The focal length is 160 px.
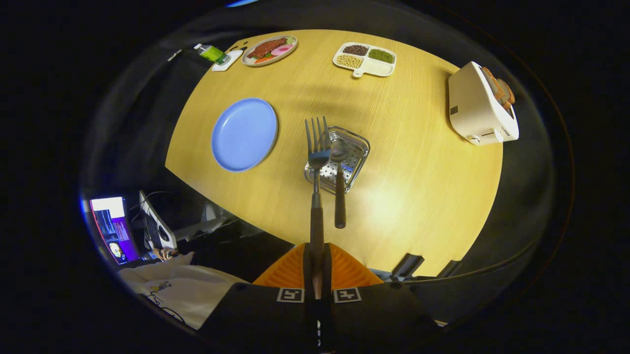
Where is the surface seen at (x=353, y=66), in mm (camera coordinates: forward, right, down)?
(286, 84, -329)

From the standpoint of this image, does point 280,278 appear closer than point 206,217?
Yes

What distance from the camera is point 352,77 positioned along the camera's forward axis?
0.30 metres

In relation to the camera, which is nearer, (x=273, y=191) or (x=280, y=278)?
(x=280, y=278)

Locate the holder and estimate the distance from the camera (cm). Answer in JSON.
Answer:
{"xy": [355, 156], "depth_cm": 30.5}

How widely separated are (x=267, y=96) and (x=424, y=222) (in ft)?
1.66

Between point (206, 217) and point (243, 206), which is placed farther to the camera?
point (206, 217)

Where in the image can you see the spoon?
(339, 184)

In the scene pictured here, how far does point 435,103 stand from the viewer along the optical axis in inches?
10.52

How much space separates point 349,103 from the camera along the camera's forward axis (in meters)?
0.31

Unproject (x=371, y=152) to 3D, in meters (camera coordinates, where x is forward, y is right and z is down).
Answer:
(0.303, 0.104, -0.070)

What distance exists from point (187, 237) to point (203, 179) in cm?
117.4

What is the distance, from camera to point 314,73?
0.32 meters

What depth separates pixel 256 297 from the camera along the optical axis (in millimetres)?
55

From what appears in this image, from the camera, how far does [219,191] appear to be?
38.7cm

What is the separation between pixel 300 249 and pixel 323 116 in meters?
0.30

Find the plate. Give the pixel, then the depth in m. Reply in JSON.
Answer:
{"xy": [244, 134], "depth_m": 0.351}

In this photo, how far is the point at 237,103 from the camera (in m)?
0.33

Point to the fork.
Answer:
[316, 162]

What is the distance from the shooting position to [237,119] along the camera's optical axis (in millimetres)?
350

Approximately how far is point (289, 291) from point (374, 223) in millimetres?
279

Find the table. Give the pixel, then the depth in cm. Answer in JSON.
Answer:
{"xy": [418, 187], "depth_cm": 28.9}
